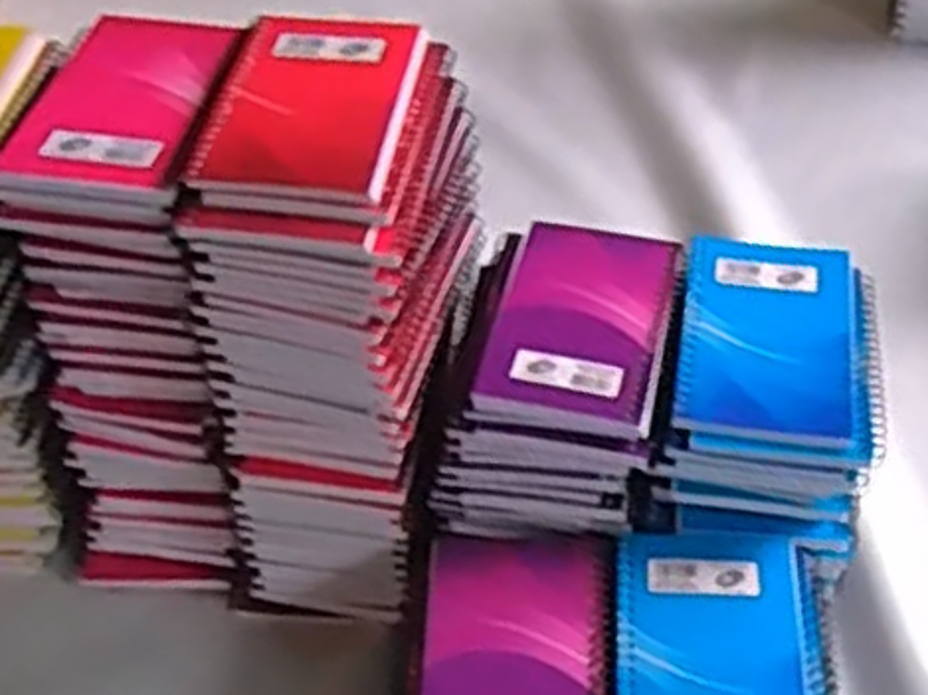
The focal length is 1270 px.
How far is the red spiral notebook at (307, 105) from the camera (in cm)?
56.6
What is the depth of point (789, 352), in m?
0.614
